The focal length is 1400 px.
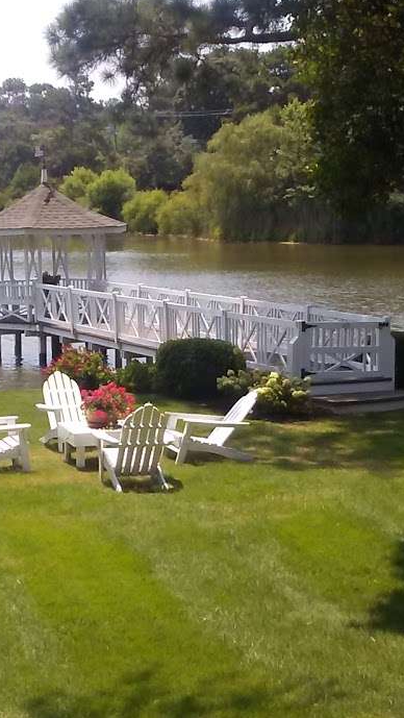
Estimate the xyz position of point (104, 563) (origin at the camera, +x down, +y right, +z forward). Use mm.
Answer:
(1687, -806, 11471)

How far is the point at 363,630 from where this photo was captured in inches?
377

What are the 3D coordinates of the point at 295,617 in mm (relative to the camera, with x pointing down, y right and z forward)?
(1863, 674, 9988)

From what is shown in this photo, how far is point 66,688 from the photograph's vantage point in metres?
8.71

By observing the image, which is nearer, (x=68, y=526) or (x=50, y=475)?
(x=68, y=526)

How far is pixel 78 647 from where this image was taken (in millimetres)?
9480

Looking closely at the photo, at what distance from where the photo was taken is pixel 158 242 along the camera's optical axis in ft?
258

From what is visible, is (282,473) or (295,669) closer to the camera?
(295,669)

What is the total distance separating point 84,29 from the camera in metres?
25.0

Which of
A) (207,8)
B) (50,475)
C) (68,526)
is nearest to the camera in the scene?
(68,526)

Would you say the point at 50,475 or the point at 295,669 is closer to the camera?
the point at 295,669

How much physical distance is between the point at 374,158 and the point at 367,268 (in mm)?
43719

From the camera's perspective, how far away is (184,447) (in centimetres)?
1557

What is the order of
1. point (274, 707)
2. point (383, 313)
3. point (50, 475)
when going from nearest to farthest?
1. point (274, 707)
2. point (50, 475)
3. point (383, 313)

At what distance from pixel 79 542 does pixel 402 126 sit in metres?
4.41

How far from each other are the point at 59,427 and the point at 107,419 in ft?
2.08

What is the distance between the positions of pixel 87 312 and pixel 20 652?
20948 mm

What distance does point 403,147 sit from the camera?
11.2 m

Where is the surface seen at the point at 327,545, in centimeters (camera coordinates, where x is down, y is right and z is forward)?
(159, 107, 1185)

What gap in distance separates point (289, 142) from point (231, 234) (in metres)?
17.5

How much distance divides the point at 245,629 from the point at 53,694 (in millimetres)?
1668

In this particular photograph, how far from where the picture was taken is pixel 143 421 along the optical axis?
14.1 meters

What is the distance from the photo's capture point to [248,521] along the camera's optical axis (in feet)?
41.6
